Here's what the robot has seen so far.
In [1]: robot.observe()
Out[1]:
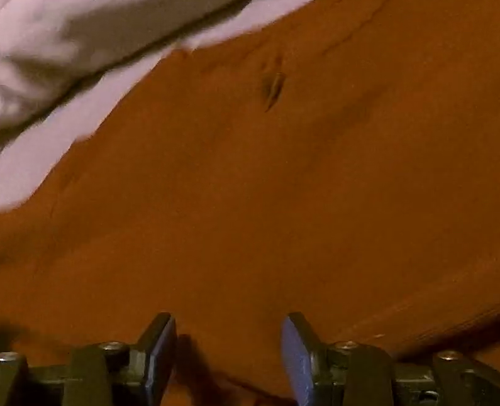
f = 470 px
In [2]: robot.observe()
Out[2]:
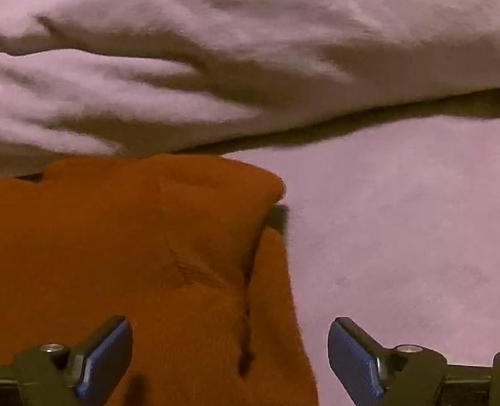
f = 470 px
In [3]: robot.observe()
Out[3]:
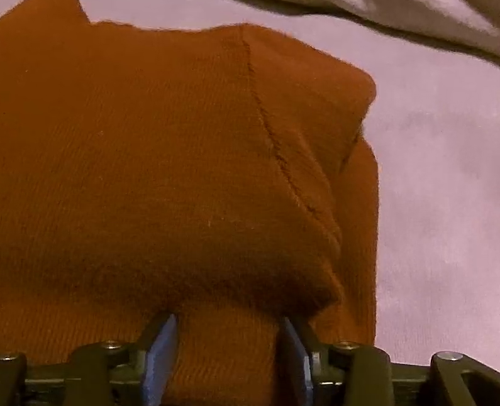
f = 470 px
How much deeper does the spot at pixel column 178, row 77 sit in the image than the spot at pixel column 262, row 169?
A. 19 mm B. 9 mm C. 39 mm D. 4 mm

C.

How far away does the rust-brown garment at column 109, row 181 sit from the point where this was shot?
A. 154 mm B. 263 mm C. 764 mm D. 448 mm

A.

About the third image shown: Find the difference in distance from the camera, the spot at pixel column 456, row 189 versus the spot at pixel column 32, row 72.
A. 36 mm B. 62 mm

B.

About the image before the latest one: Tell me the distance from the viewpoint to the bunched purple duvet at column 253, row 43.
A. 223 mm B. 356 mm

B.

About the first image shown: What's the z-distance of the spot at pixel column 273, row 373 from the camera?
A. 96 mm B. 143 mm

B.

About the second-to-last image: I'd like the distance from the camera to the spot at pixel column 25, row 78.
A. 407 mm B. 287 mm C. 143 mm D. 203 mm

A.

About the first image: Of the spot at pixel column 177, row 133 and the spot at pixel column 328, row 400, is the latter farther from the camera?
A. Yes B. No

B.

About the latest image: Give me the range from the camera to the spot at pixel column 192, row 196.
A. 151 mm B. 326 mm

A.

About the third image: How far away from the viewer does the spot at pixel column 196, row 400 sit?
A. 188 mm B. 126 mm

B.

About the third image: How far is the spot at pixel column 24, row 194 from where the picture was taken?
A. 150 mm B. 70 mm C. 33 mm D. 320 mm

A.

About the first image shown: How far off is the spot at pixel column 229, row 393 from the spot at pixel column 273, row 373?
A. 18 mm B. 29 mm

A.

